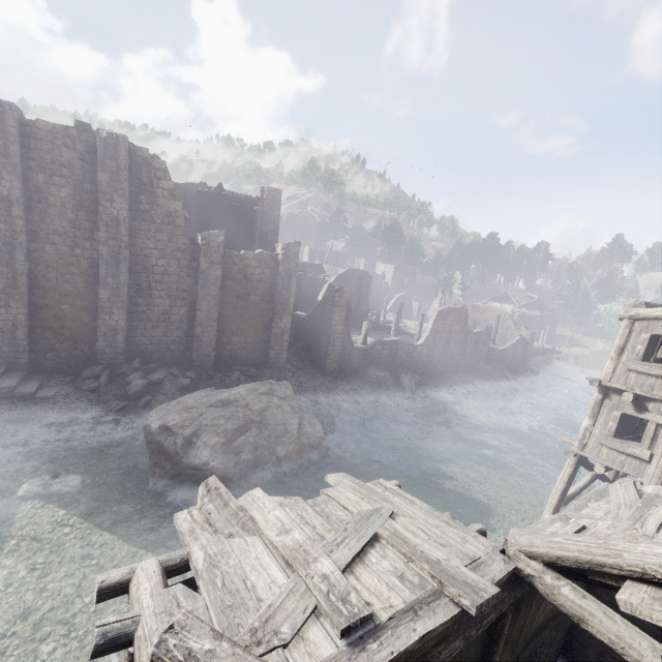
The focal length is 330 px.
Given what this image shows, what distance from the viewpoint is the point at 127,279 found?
725 inches

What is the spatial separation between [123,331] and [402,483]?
17384mm

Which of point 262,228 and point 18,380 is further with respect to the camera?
point 262,228

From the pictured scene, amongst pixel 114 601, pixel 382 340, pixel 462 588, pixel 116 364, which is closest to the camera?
pixel 462 588

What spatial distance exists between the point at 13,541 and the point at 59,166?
16.2 metres

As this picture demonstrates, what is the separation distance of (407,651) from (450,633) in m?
0.91

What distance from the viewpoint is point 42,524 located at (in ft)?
35.0

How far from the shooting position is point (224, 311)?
21.7 metres

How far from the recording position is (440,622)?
3811 mm

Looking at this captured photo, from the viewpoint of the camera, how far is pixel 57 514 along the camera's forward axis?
1114cm

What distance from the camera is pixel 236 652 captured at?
2.83m

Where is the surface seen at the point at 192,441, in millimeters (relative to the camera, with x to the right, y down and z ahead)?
(-5414, 4319, 12977)

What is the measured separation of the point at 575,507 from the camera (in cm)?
651

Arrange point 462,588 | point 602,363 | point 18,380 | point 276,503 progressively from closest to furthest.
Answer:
1. point 462,588
2. point 276,503
3. point 18,380
4. point 602,363

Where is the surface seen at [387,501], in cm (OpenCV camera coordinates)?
(106, 319, 620)

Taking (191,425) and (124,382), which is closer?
(191,425)

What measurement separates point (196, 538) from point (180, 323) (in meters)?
17.7

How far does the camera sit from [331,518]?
5559 mm

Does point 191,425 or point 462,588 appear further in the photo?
point 191,425

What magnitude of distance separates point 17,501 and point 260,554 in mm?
12143

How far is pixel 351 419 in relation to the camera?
22.3 m

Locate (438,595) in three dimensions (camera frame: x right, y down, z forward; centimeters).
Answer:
(134, 330, 414)

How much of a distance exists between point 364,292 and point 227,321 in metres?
20.4
